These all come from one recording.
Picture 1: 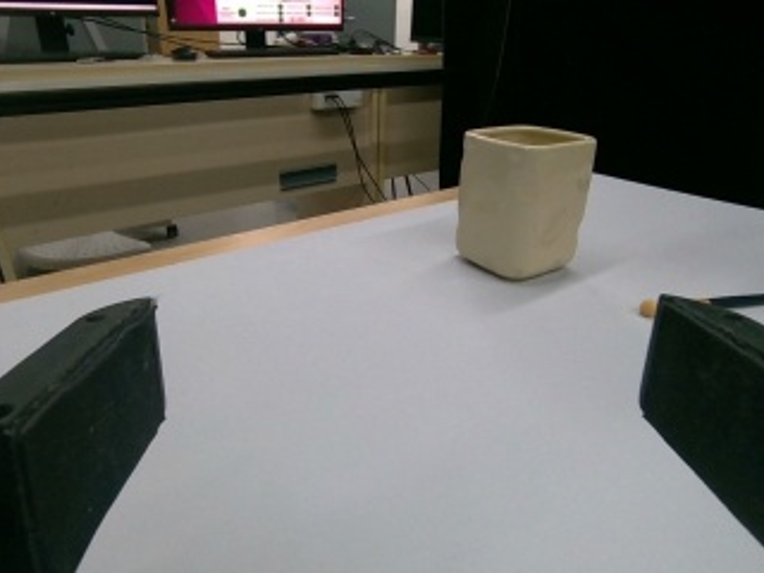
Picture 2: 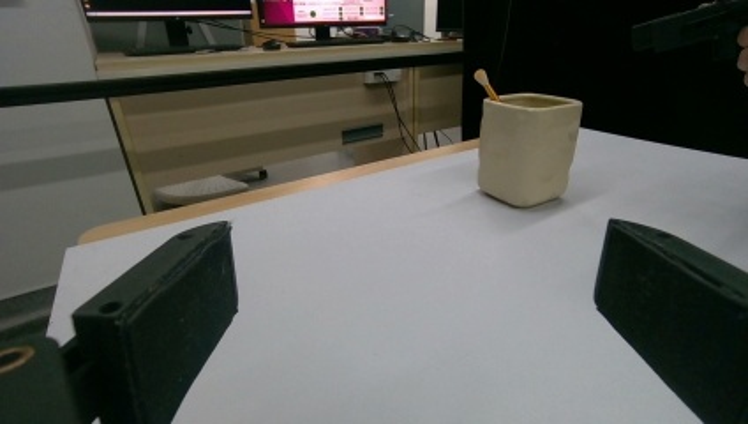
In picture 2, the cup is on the right.
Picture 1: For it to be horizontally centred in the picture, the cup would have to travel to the left.
